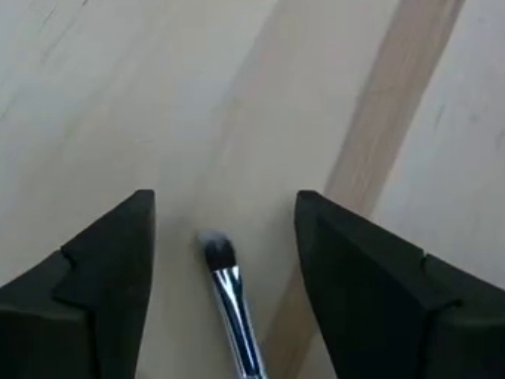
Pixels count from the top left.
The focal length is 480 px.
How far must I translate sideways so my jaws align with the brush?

Compared with the fingertips, the brush sits off to the side by 0.005 meters left.

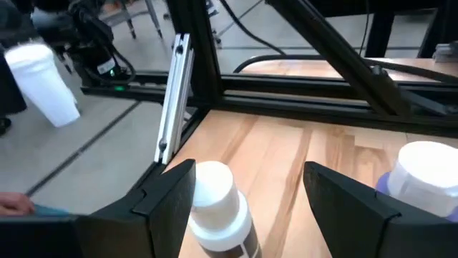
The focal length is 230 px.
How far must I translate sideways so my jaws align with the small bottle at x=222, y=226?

Compared with the fingertips, the small bottle at x=222, y=226 sits off to the side by 0.014 meters left.

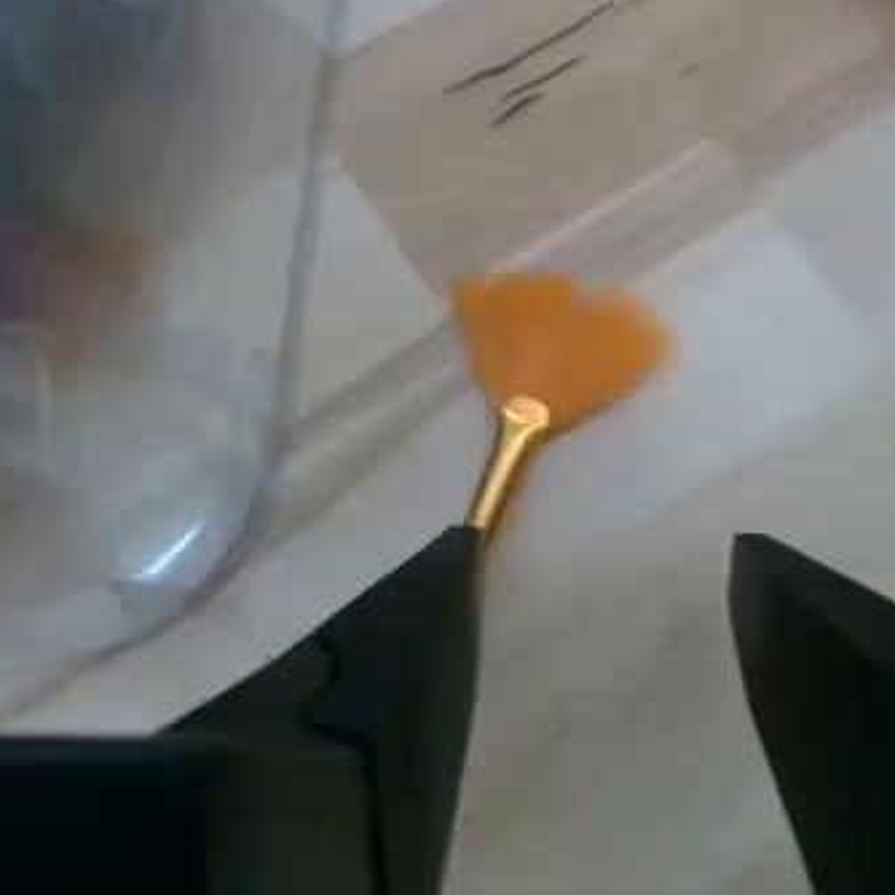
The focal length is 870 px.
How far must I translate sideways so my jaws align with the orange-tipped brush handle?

Compared with the fingertips, the orange-tipped brush handle sits off to the side by 0.011 meters left.

